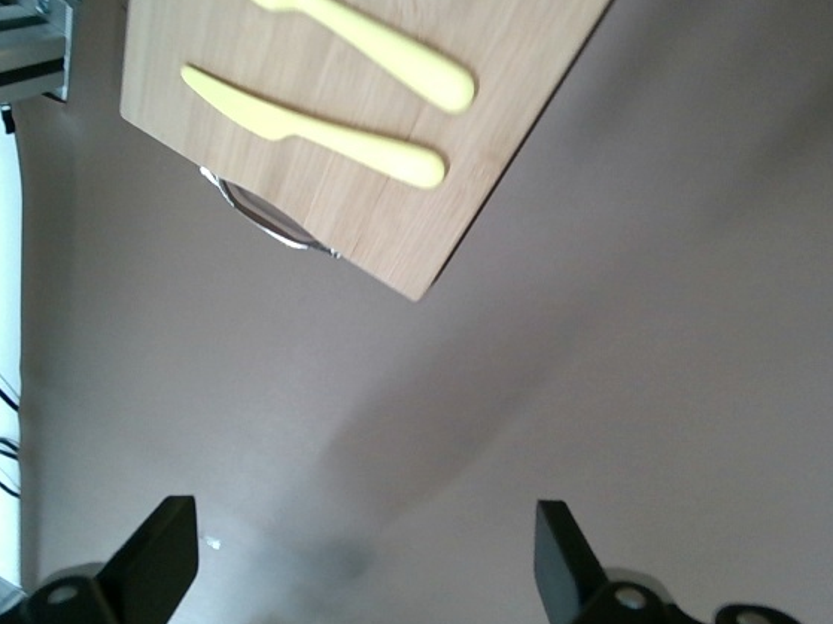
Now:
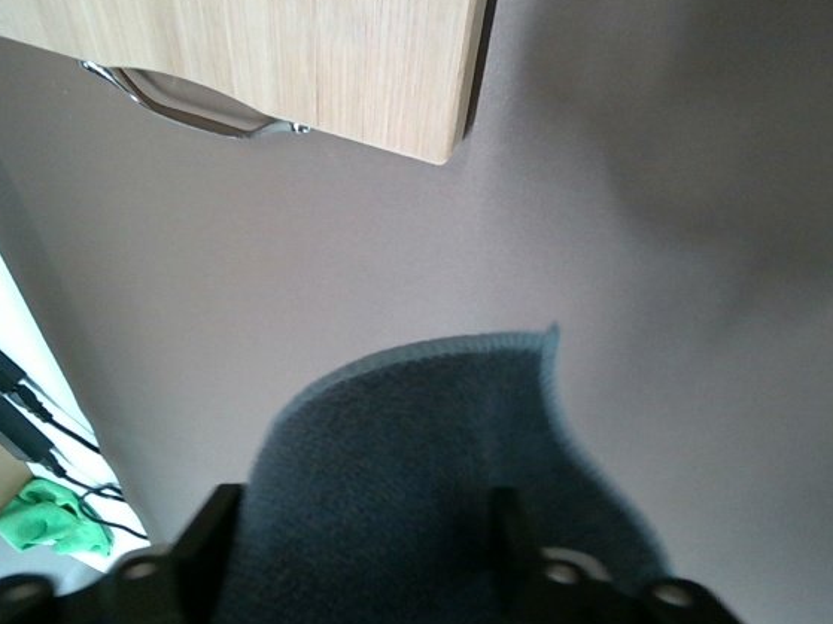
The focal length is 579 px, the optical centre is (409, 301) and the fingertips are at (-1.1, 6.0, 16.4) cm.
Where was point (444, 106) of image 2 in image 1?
[427, 275]
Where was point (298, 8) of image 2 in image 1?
[364, 204]
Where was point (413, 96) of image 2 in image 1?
[412, 265]
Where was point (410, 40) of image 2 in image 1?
[420, 241]
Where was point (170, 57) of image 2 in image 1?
[269, 192]
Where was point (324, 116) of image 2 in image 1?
[355, 255]
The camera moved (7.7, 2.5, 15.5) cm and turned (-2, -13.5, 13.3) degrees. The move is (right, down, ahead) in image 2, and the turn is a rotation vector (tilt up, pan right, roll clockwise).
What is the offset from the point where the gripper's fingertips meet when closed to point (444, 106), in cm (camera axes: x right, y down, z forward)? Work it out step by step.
In image 1: (427, 275)
Lens distortion: small
Without the rotation = (427, 275) rotated by (2, 13.5, -13.3) degrees = (557, 234)
Parallax in y = 234 - 106 = 128 px
Pixels from centre = 234 - 301 = -67 px
Depth = (focal length × move down - pixels from centre × move ahead) / parallax = (579 × 2.5 - (-67) × 15.5) / 128 = (1447.5 - (-1038.5)) / 128 = 2486 / 128 = 19.4 cm
Right of the camera = (x - centre x) × depth / focal length = (444 - 409) × 19.4 / 579 = 1.2 cm
Down from the camera = (y - centre y) × depth / focal length = (106 - 301) × 19.4 / 579 = -6.5 cm
Offset = (right, down, depth) - fingertips = (1.2, -6.5, 19.4) - (-1.1, 6.0, 16.4) = (2.3, -12.5, 3.0) cm
If I closed now, would that point be between the fingertips? no
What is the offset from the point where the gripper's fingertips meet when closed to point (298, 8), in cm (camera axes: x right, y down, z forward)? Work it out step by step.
In image 1: (364, 204)
Lens distortion: small
Without the rotation = (364, 204) rotated by (2, 13.5, -13.3) degrees = (476, 180)
Parallax in x = 476 - 298 = 178 px
Pixels from centre = 476 - 409 = 67 px
Depth = (focal length × move right - pixels from centre × move ahead) / parallax = (579 × 7.7 - 67 × 15.5) / 178 = (4458.3 - 1038.5) / 178 = 3419.8 / 178 = 19.2 cm
Right of the camera = (x - centre x) × depth / focal length = (298 - 409) × 19.2 / 579 = -3.7 cm
Down from the camera = (y - centre y) × depth / focal length = (8 - 301) × 19.2 / 579 = -9.7 cm
Offset = (right, down, depth) - fingertips = (-3.7, -9.7, 19.2) - (-1.1, 6.0, 16.4) = (-2.6, -15.7, 2.8) cm
If I closed now, would that point be between the fingertips? no
